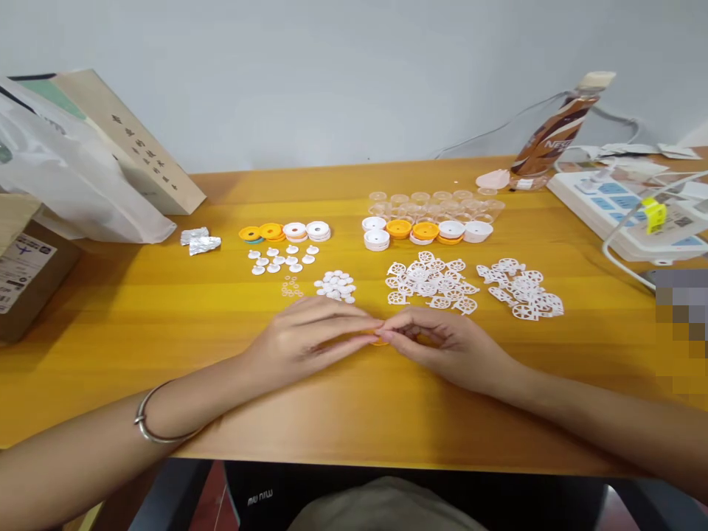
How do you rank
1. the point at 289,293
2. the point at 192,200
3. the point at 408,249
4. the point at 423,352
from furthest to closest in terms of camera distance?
the point at 192,200 > the point at 408,249 > the point at 289,293 > the point at 423,352

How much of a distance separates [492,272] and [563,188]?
25.1 centimetres

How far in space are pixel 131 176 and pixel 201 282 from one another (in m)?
0.229

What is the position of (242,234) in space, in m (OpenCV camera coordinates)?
(-0.174, -0.064, 0.354)

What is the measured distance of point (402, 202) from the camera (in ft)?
1.156

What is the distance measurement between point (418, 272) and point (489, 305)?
0.088 meters

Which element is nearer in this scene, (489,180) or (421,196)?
(421,196)

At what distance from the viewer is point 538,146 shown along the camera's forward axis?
1.283 feet

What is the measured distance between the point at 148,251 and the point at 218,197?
0.182 metres

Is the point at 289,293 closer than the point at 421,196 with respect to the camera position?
Yes

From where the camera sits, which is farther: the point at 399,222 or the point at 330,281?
the point at 399,222

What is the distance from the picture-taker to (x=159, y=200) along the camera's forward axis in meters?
0.368

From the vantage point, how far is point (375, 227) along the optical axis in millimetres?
336

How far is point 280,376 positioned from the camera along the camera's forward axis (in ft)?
0.549

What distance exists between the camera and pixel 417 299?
271 mm

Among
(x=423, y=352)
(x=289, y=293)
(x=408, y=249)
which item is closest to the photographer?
(x=423, y=352)

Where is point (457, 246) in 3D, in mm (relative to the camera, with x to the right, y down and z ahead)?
(142, -35, 329)

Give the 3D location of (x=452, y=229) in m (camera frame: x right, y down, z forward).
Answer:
(0.134, -0.066, 0.327)

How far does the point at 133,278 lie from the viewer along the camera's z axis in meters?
0.314

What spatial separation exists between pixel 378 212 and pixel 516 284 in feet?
0.737

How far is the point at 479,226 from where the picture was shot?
32.7 centimetres

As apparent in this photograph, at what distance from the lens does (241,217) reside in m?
0.396

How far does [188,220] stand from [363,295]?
0.368 meters
